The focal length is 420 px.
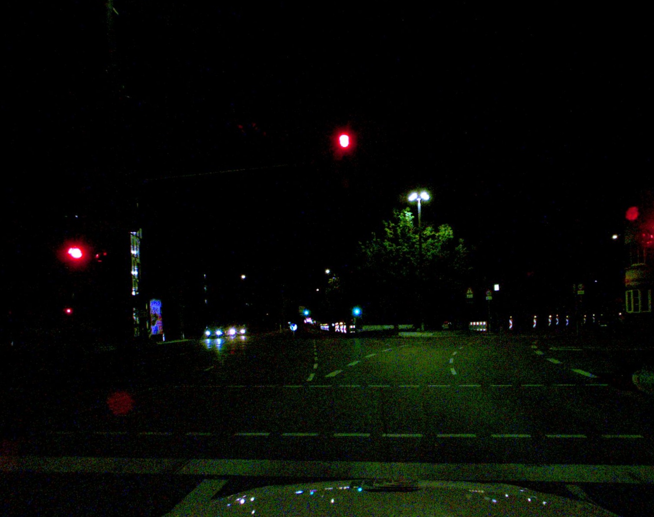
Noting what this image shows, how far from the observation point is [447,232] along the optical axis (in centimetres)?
4178

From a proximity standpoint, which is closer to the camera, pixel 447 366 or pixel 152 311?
pixel 447 366

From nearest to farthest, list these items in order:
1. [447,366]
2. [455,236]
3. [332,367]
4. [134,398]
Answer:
[134,398] → [447,366] → [332,367] → [455,236]

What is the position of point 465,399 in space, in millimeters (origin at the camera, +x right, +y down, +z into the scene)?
(2593, 2593, 7444)

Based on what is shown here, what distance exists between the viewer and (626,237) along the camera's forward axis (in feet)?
91.8

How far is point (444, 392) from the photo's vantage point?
324 inches

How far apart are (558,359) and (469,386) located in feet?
21.4

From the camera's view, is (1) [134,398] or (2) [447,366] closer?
(1) [134,398]

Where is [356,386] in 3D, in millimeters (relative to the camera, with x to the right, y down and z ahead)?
(689, 2891, 9471)

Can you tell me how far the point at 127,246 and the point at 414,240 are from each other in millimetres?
50353

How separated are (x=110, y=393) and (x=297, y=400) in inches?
178

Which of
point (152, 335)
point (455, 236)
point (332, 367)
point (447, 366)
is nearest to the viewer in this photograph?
point (447, 366)

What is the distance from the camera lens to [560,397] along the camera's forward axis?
7195 mm

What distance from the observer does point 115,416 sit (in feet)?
24.2

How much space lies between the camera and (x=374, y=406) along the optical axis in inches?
287

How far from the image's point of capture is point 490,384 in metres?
9.05

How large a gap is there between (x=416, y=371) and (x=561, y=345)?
10.6m

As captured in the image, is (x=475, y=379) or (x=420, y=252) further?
(x=420, y=252)

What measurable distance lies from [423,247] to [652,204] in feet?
110

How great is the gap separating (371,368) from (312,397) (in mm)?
4969

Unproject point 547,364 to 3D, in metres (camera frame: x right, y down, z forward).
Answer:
(6.87, 3.18, 12.17)

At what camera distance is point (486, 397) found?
7.58m

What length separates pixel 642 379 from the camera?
846 cm
